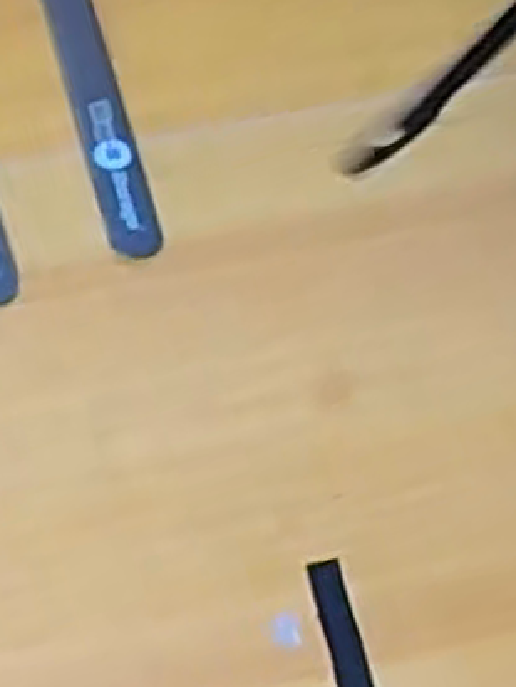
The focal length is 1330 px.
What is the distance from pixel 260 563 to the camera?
1.333 feet

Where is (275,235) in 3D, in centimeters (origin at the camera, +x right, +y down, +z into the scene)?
(0.6, -3.6, 45.2)

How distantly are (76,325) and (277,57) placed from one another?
170mm

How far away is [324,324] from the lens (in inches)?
17.19

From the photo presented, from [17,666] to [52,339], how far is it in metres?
0.11

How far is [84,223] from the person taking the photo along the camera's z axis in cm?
45.6

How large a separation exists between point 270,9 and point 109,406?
207 mm

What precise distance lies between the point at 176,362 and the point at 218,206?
0.06m

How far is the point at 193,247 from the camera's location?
17.86 inches

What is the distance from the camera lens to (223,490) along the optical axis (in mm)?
415

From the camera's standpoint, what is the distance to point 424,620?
0.40 meters

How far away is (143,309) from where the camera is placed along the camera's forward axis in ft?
1.46

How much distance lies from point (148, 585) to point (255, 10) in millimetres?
260

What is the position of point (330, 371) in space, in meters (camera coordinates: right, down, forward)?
(0.023, 0.009, 0.430)

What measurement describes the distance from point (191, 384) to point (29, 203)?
0.09 meters

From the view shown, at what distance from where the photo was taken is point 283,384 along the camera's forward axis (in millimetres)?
429

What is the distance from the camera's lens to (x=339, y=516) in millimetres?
412

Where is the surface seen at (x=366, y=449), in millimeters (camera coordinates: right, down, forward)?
(33, 33, 419)
